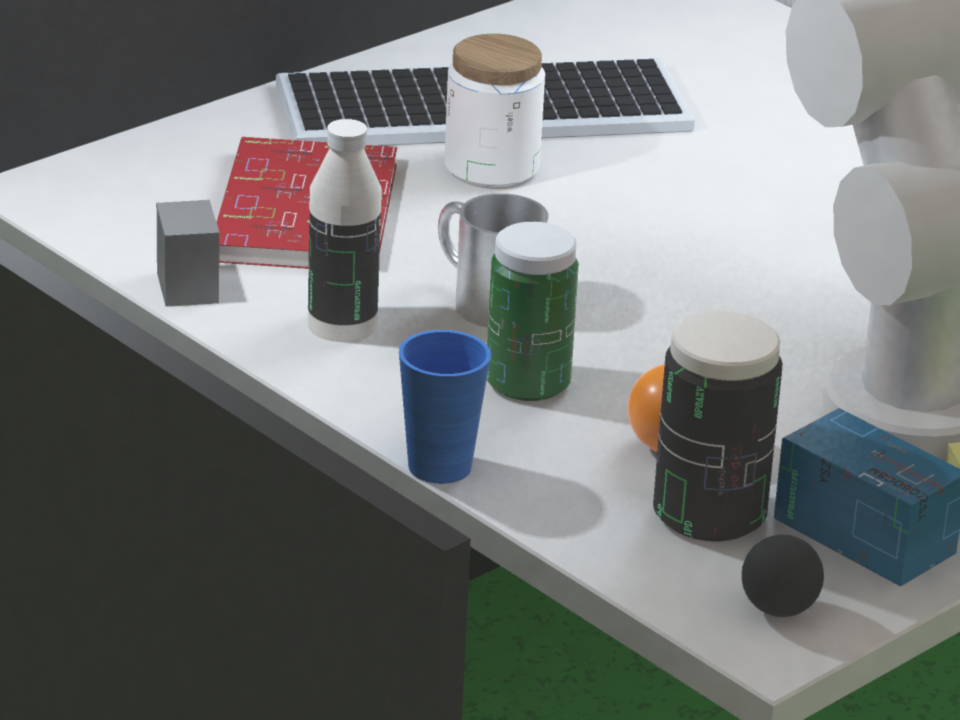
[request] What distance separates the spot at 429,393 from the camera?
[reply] Roughly 7.6 ft.
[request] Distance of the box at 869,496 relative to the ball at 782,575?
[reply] Roughly 0.3 ft.
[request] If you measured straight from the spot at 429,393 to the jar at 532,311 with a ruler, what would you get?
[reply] Roughly 0.5 ft.
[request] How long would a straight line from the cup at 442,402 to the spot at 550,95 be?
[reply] Roughly 2.1 ft.
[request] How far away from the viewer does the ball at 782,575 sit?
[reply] Roughly 7.2 ft.
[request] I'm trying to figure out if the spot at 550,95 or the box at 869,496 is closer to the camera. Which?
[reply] The box at 869,496.
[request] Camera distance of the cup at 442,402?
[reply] Roughly 7.6 ft.
